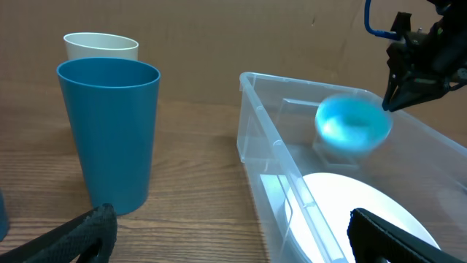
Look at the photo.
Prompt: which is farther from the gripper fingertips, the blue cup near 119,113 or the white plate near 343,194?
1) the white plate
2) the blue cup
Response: 1

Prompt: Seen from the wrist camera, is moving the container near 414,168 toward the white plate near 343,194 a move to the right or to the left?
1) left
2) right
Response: 1

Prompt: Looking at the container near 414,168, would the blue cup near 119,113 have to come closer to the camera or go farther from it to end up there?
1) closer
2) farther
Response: 2

